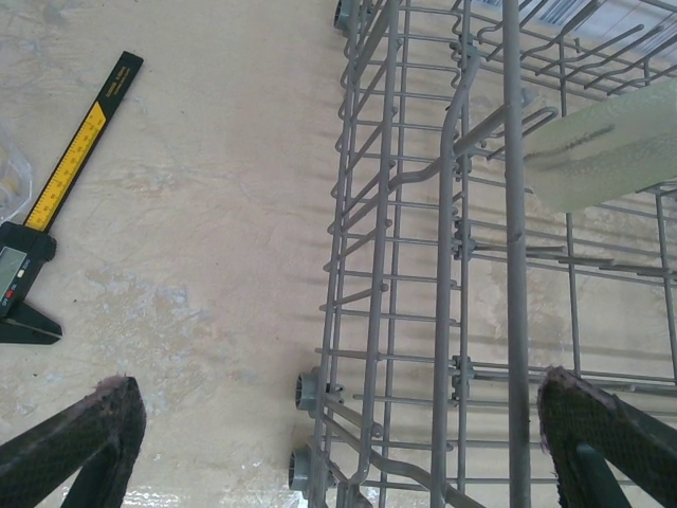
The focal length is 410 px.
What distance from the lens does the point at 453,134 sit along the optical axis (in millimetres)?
153

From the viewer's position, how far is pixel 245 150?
0.35 meters

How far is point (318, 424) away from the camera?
260 mm

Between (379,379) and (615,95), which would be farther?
(615,95)

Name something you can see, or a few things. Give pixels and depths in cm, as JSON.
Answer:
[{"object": "pale cup", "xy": [608, 148], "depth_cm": 29.4}]

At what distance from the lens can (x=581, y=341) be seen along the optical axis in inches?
15.31

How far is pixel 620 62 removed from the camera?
493 millimetres

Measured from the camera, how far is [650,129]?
27.1cm

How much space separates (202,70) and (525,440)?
1.189ft

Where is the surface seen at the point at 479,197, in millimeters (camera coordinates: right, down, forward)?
(140, -52, 395)

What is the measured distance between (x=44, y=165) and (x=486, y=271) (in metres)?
0.37

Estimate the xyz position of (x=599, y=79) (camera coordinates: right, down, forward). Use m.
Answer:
(0.303, -0.196, 0.467)

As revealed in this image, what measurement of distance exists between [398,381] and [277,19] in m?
0.34

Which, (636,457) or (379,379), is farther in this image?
(379,379)

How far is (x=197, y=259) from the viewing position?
317 millimetres

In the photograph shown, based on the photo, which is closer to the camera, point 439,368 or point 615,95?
point 439,368

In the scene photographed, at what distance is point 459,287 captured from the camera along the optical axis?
0.35m

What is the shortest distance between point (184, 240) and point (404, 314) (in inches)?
7.31
